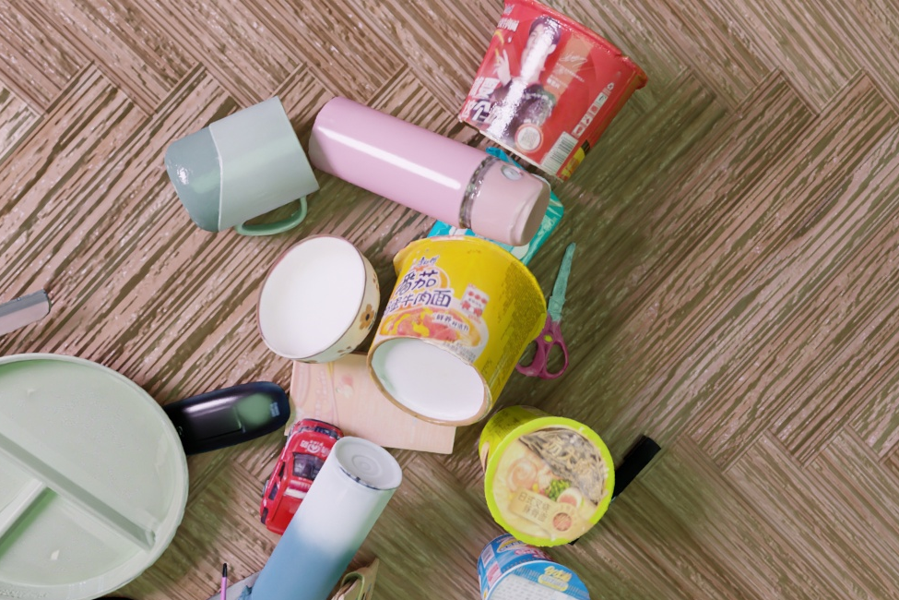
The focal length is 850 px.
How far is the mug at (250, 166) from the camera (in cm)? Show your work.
Edges: (184, 207), (304, 151)
True span across the line of sight ≈ 11.2 cm
Apparent span = sqrt((304 - 184)^2 + (207 - 151)^2) = 132 px
Distance from the camera = focal length * true span / apparent span = 850 * 11.2 / 132 = 72.1 cm
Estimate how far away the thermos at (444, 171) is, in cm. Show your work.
Edges: (312, 126), (544, 217)
True span across the line of sight ≈ 20.6 cm
Apparent span = sqrt((544 - 312)^2 + (217 - 126)^2) = 249 px
Distance from the camera = focal length * true span / apparent span = 850 * 20.6 / 249 = 70.3 cm
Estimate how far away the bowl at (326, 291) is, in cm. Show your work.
Edges: (319, 235), (319, 362)
True span across the line of sight ≈ 11.1 cm
Apparent span = 362 - 235 = 127 px
Distance from the camera = focal length * true span / apparent span = 850 * 11.1 / 127 = 74.3 cm
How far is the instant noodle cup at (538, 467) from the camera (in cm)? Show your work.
Edges: (537, 409), (537, 546)
True span across the line of sight ≈ 12.3 cm
Apparent span = 546 - 409 = 137 px
Distance from the camera = focal length * true span / apparent span = 850 * 12.3 / 137 = 76.3 cm
